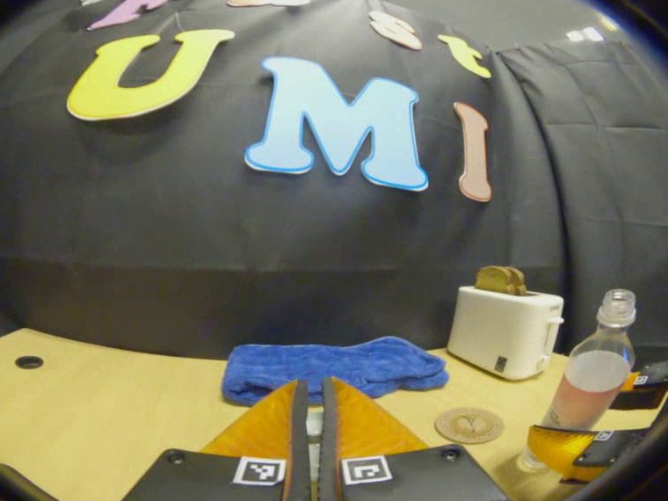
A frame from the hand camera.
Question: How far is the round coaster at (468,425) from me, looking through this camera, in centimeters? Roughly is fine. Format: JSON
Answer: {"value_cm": 26}

